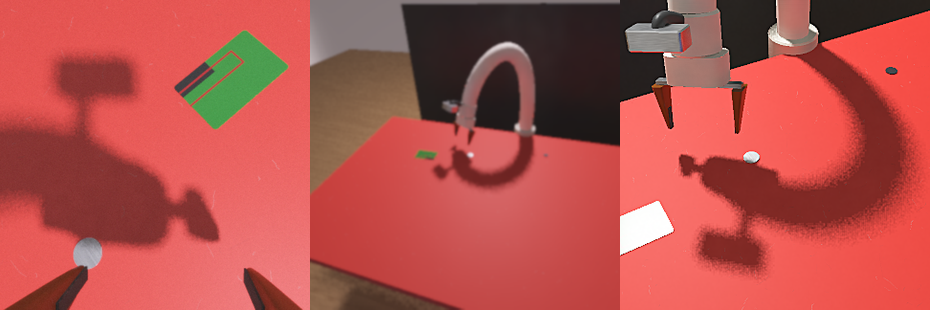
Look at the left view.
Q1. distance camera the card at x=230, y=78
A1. I'd estimate 0.196 m.

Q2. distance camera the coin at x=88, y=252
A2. I'd estimate 0.169 m.

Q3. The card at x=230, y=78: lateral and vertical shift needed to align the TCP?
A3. Slide 0.050 m right and 0.129 m up.

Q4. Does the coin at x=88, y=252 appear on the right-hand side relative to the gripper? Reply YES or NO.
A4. NO

